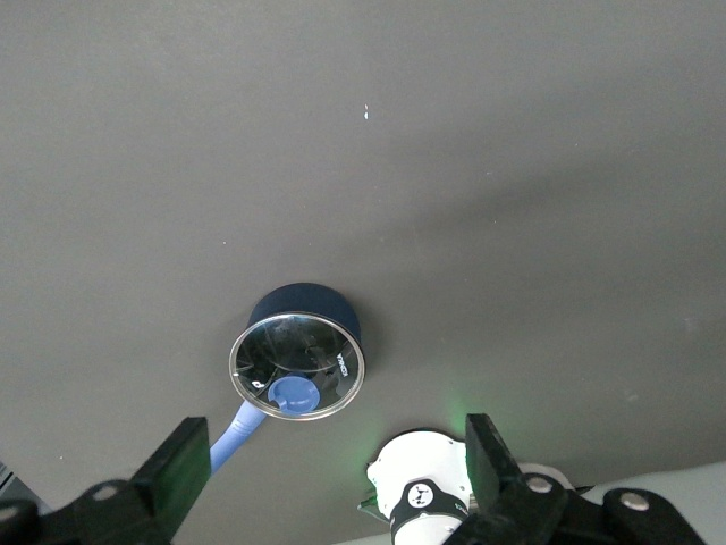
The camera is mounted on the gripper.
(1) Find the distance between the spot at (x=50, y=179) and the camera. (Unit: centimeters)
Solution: The depth is 52.1 cm.
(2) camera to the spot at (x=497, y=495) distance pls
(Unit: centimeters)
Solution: Maybe 11.5 cm.
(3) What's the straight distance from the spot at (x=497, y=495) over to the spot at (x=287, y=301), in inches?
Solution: ~18.0 in
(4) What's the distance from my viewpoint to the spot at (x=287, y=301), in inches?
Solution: Its depth is about 21.7 in.
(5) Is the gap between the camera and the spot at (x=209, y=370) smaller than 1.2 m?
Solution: yes
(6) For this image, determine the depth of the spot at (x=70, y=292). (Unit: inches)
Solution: The camera is 23.3 in from the spot at (x=70, y=292).
